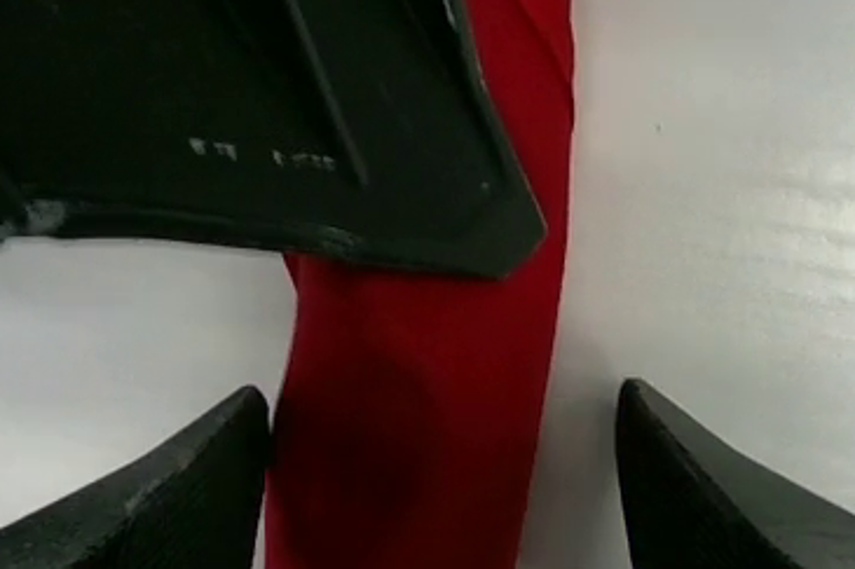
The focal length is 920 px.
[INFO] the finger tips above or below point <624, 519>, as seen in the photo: above
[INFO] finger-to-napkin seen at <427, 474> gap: 1.5 cm
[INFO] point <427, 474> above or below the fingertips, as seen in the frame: below
